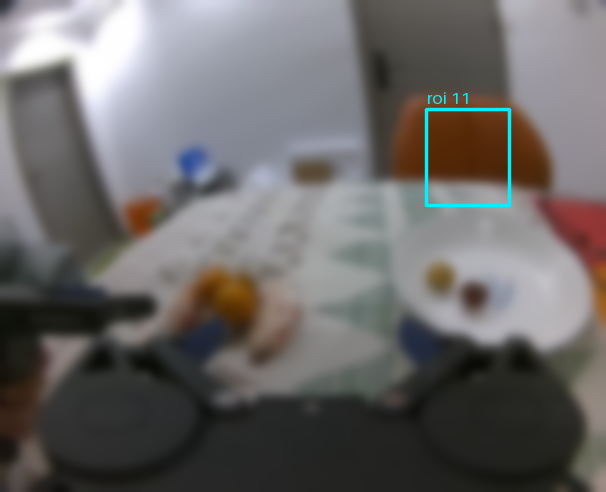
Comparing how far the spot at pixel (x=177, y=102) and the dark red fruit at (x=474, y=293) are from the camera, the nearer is the dark red fruit at (x=474, y=293).
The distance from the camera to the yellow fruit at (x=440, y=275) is 240 millimeters.
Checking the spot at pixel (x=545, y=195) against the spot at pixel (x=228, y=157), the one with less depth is the spot at pixel (x=545, y=195).
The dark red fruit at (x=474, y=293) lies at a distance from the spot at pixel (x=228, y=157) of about 1977 millimeters.
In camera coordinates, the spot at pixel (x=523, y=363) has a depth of 66 millimeters.
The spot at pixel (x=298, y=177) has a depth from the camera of 1787 millimeters.
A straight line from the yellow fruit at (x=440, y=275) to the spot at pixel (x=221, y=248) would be 288 millimeters long.
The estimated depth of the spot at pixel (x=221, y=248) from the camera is 388 millimeters.
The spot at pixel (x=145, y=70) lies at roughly 1641 millimeters from the camera.
